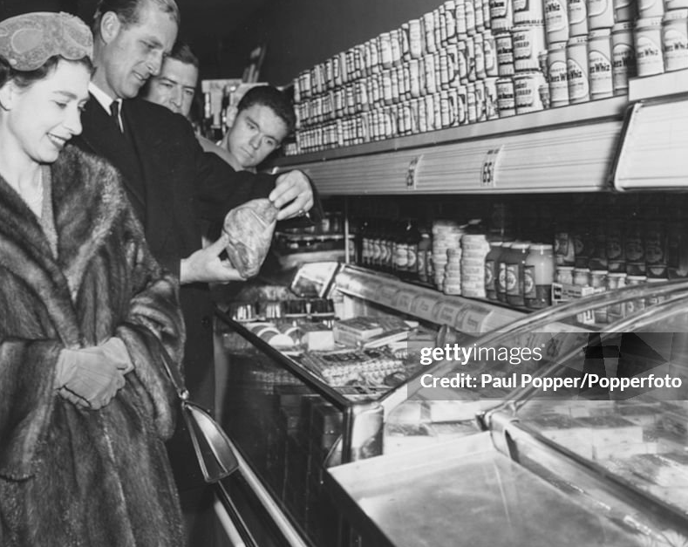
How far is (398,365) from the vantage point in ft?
7.71

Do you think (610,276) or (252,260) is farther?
(252,260)

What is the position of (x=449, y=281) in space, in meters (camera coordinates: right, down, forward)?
(0.29, 0.02, 2.34)

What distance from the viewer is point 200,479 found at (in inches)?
106

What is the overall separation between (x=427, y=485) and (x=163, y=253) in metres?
1.53

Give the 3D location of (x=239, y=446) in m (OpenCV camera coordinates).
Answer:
(-0.35, 0.57, 2.80)

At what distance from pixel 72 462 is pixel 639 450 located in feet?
3.81

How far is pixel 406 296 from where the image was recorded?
267 centimetres

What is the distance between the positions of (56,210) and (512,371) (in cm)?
104

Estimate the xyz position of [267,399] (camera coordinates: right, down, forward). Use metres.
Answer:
(-0.23, 0.38, 2.54)

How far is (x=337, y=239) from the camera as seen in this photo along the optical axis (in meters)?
3.74

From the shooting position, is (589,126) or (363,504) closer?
(363,504)

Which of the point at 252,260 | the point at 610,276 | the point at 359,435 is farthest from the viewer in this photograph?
the point at 252,260

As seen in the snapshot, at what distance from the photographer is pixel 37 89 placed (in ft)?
5.66

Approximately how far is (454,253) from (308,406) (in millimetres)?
577

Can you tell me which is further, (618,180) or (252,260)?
(252,260)

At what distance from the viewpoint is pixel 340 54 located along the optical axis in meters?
3.02

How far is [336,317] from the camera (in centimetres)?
338

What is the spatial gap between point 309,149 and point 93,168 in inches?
65.0

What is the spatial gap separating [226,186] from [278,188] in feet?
1.23

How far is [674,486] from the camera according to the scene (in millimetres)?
1102

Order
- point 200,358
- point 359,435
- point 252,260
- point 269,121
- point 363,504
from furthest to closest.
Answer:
1. point 269,121
2. point 200,358
3. point 252,260
4. point 359,435
5. point 363,504

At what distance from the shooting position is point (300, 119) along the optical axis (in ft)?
12.0
